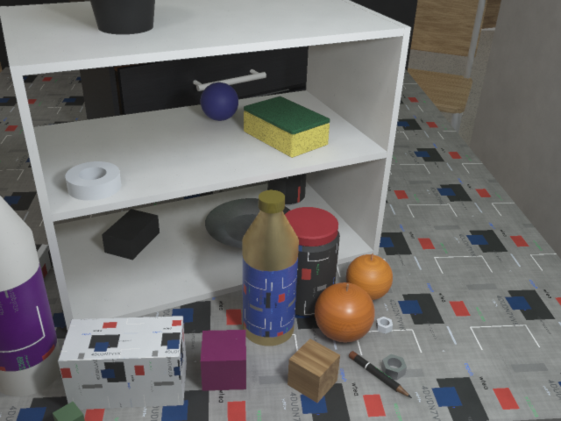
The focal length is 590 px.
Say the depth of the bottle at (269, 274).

~26.6 inches.

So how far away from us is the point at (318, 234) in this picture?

~28.4 inches.

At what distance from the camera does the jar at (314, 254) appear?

~28.6 inches.

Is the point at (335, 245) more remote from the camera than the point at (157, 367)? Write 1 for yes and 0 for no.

1

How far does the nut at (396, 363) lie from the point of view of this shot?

~28.0 inches.

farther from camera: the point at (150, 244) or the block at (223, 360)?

The point at (150, 244).

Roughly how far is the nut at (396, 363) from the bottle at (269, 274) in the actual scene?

~7.6 inches.

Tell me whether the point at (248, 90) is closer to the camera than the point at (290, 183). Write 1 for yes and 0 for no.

0

